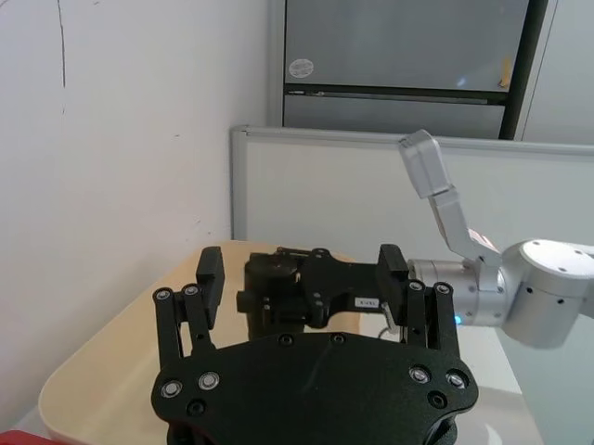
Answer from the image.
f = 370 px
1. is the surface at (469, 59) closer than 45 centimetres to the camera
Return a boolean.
false
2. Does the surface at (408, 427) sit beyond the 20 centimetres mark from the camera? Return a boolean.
false
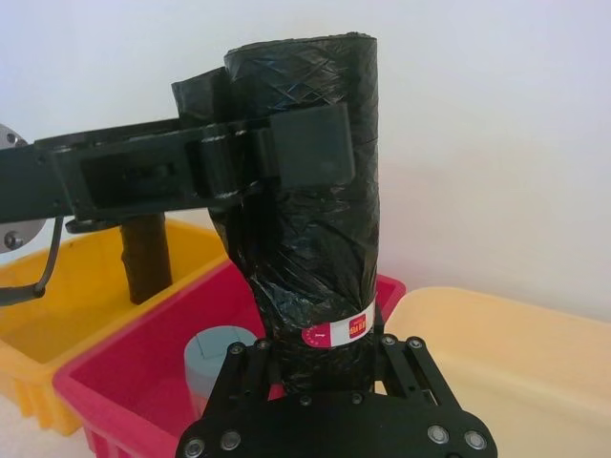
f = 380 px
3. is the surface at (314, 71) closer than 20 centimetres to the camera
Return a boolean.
true
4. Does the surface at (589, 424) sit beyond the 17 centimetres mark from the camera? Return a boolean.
true
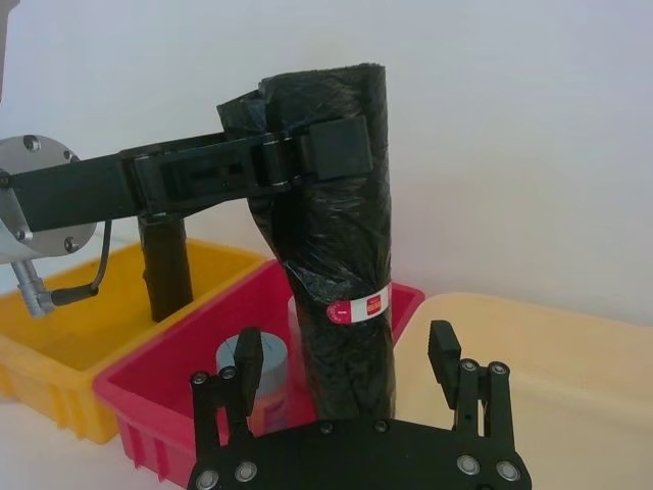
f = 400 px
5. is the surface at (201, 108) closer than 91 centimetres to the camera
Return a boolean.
true
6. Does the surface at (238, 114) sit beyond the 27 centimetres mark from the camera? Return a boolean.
false
